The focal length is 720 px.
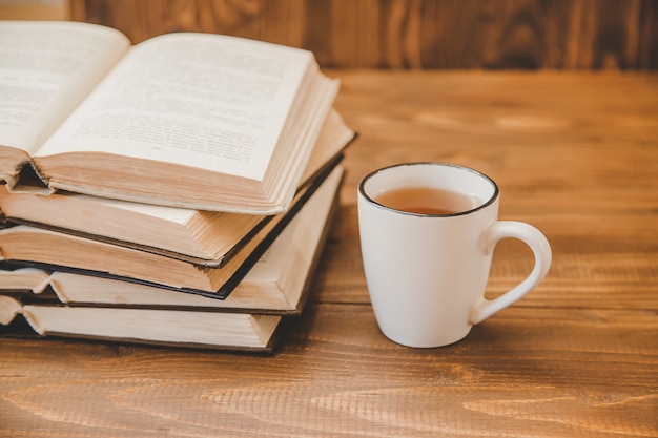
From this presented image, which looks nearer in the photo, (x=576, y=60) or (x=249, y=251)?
(x=249, y=251)

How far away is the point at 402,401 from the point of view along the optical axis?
52cm

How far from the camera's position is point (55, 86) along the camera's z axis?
0.65m

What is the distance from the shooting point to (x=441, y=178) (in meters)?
0.59

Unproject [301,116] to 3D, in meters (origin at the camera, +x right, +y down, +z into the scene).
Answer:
(-0.03, -0.10, 0.68)

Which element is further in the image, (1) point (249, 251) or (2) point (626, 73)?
(2) point (626, 73)

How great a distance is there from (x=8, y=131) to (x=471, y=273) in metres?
0.37

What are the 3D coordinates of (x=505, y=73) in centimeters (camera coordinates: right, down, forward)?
(32, -26, 130)

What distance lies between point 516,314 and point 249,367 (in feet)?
0.76

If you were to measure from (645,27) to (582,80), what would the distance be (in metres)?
0.18

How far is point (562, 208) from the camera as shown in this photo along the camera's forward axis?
80 centimetres

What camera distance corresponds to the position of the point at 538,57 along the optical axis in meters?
1.35

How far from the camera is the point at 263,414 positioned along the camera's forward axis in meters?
0.51

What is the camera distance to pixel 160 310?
57 cm

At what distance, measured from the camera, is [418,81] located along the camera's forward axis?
4.12 feet

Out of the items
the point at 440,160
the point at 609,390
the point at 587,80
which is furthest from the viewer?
the point at 587,80

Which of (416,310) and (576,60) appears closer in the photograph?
(416,310)

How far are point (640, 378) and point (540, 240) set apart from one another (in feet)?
0.42

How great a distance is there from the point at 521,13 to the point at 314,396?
100 centimetres

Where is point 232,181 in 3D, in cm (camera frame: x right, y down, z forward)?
(-7, -3, 53)

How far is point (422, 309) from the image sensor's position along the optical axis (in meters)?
0.55

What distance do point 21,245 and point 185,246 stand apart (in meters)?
0.15

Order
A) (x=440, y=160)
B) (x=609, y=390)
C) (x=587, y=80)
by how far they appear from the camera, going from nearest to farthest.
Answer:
(x=609, y=390), (x=440, y=160), (x=587, y=80)
